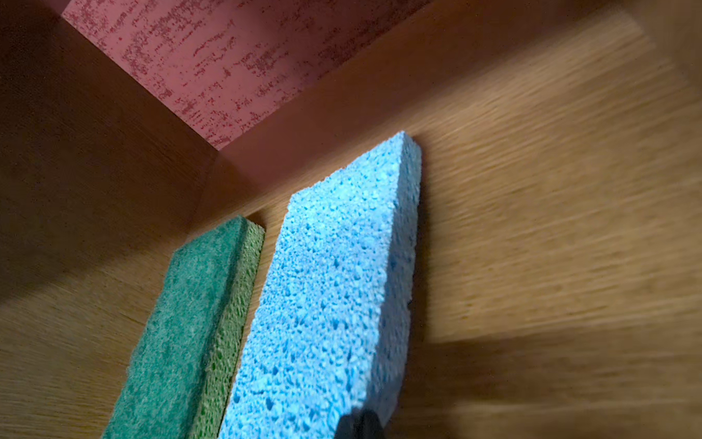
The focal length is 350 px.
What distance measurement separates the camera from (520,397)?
0.09 metres

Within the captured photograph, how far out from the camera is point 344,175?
0.16 meters

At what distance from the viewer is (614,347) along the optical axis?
0.09m

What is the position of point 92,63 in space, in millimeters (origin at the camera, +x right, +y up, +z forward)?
(-189, 106, 261)

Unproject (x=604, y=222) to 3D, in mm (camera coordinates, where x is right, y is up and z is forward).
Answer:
(76, -1, 105)

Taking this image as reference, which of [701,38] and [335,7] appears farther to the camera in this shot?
[335,7]

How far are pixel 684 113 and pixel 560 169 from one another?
3.5cm

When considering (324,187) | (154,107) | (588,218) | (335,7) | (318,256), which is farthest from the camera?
(335,7)

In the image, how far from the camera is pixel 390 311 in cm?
11.4

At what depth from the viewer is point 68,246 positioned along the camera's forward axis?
217mm

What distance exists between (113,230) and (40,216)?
1.56 inches

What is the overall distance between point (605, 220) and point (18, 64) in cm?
32.0

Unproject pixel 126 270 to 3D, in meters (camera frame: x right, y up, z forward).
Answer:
(-0.154, -0.033, 0.240)

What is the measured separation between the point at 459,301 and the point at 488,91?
97 millimetres

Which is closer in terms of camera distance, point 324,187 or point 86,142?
point 324,187

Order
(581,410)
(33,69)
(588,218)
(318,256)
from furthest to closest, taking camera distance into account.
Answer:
(33,69) → (318,256) → (588,218) → (581,410)

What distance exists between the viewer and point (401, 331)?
11.7cm

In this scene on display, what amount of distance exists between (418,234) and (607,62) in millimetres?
93

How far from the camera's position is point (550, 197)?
119mm

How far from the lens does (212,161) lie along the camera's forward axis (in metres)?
0.33

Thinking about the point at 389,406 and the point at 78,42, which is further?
the point at 78,42

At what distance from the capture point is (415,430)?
0.346 ft
